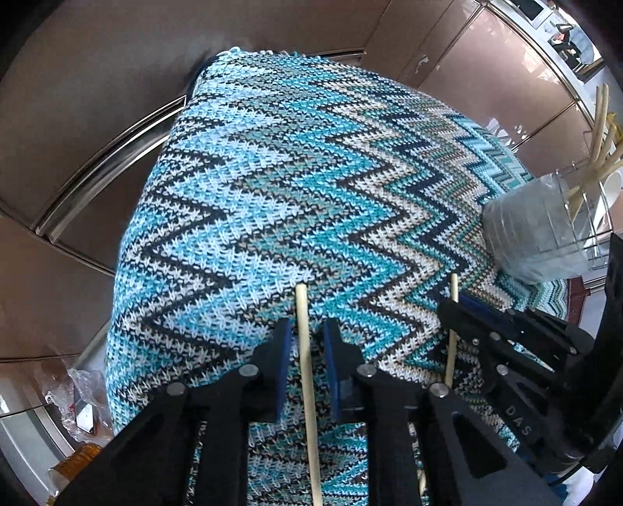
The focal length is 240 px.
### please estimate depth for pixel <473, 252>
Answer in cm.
16.8 centimeters

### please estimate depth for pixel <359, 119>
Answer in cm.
17.1 centimeters

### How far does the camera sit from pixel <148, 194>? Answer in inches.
4.8 inches

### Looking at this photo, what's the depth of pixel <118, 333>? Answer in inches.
3.8 inches

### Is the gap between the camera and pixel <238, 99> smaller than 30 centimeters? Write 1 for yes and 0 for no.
1

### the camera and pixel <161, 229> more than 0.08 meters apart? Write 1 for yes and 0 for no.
1

